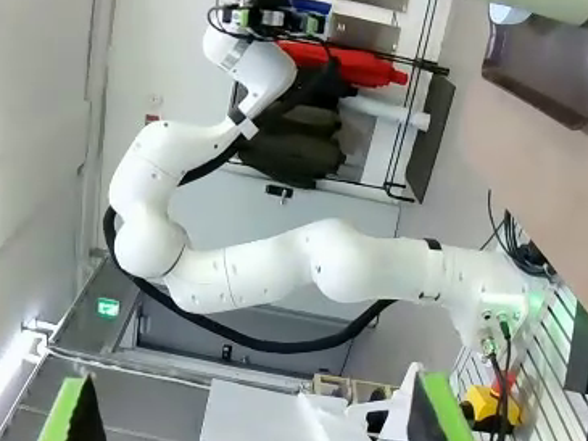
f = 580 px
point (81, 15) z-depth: 3.66 metres
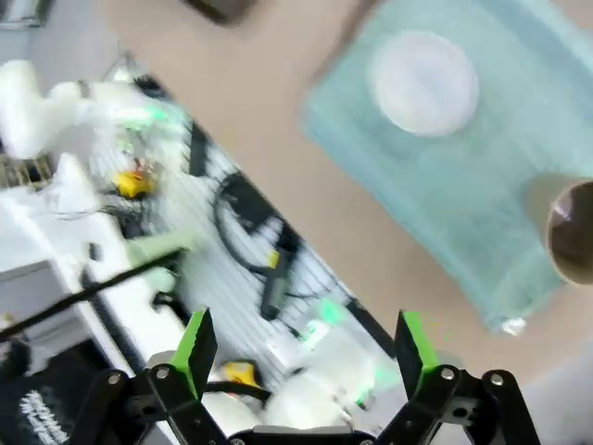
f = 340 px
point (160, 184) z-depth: 0.83 metres
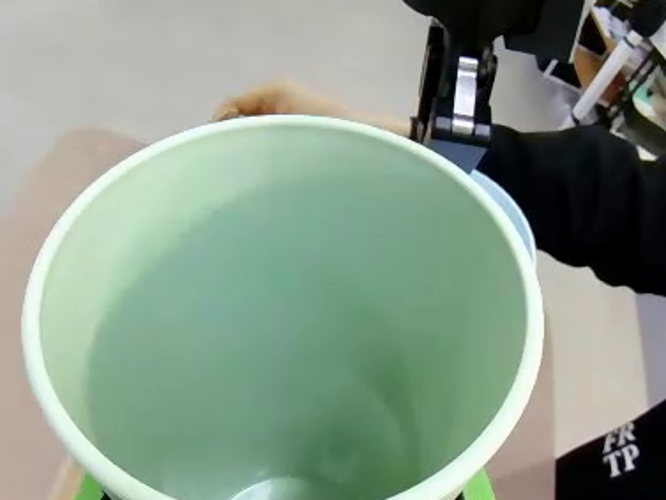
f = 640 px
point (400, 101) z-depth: 2.44 metres
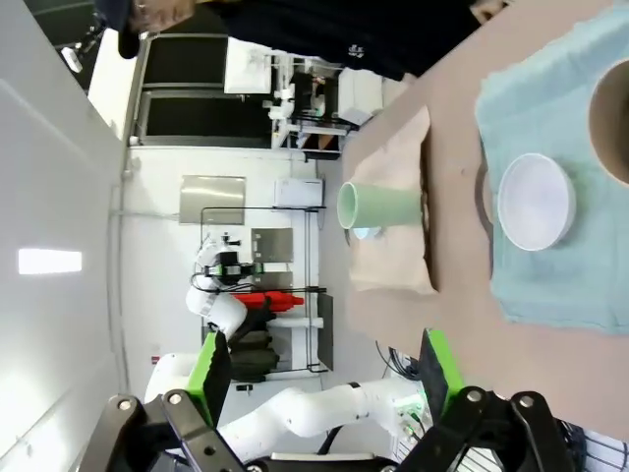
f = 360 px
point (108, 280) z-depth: 3.55 metres
